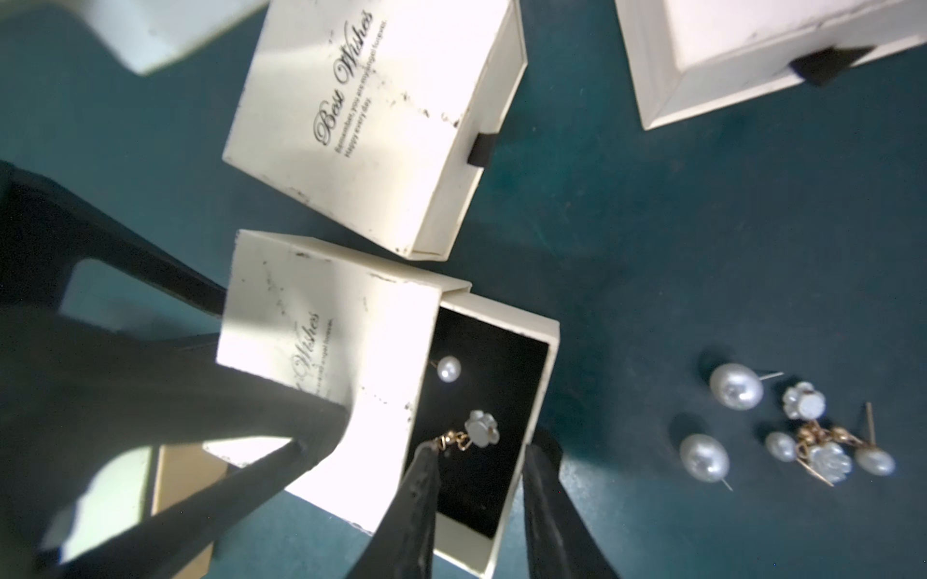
### What left-right shift would put the TCP in line with the box at x=378, y=83?
Options: 29 mm to the right | 29 mm to the left
29 mm to the left

### What left-right shift would put the TCP in line with the pearl earring at x=735, y=382?
Options: 87 mm to the left | 87 mm to the right
87 mm to the right

### How far does the arm still need to advance before the fingertips are even with the box at x=378, y=83?
Options: 55 mm | 33 mm | 92 mm | 154 mm
55 mm

### Wrist camera view: which way, up or down, to aim the gripper at the pearl earring at x=735, y=382?
Options: down | up
up

### Along the approach direction, how far must the gripper still advance to reach the pearl earring at x=735, y=382?
Options: 19 mm | 37 mm
19 mm

